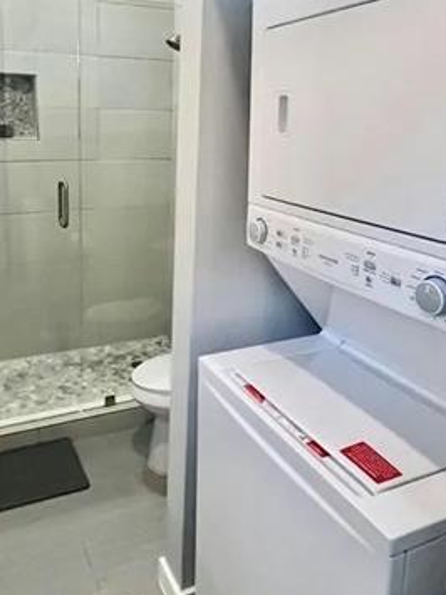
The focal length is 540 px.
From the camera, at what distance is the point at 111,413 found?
2634 mm

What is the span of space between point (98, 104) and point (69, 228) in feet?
2.34

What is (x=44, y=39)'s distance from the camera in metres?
2.54

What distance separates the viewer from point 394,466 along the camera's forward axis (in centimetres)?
104

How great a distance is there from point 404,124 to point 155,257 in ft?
8.02

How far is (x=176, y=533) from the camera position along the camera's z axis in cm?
174

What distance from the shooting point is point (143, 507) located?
220cm

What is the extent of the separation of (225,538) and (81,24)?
2.46 meters

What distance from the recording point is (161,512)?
7.20 ft

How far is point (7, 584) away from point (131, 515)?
0.49m

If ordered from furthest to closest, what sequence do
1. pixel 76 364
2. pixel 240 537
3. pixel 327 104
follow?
pixel 76 364, pixel 240 537, pixel 327 104

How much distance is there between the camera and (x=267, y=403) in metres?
1.20

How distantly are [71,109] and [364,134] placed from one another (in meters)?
2.23

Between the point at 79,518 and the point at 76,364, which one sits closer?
the point at 79,518

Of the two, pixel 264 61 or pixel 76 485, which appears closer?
pixel 264 61

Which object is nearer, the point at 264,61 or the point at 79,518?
the point at 264,61

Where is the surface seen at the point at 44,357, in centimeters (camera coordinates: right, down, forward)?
(-103, 32, 303)

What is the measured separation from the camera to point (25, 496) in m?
2.17

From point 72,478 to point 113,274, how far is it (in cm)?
120

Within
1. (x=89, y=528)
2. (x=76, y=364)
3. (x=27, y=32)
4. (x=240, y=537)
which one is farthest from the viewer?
(x=76, y=364)

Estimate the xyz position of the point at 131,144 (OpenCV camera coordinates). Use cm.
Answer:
(-53, -89, 294)

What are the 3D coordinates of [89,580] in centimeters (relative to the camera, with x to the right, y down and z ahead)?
(-45, 90, 187)

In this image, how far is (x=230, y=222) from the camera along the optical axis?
1.42m
